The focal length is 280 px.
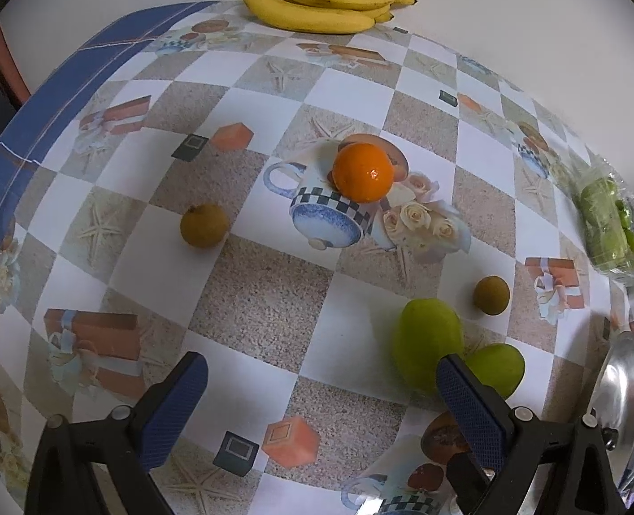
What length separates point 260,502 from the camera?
10.7 centimetres

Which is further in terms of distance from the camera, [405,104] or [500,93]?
[500,93]

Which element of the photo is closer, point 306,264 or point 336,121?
point 306,264

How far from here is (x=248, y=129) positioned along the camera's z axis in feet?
0.603

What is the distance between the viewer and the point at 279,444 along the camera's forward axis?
0.400 feet

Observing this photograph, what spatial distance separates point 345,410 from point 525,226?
8.07 inches

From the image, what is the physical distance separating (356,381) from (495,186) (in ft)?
0.632

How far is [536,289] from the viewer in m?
0.169

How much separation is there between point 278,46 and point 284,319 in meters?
0.270

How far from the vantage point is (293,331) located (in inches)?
5.66

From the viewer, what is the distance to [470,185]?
0.191 metres

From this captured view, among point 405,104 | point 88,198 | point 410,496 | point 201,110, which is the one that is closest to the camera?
point 410,496

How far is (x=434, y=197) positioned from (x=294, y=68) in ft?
0.563

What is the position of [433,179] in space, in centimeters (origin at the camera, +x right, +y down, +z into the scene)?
(8.7, -5.9, 18.7)

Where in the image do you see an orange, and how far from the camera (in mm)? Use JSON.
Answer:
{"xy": [363, 172], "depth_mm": 146}

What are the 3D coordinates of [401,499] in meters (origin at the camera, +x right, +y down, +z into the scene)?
(0.052, 0.147, 0.113)

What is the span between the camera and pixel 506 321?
15.9cm

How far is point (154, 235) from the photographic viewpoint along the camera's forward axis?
0.152 metres
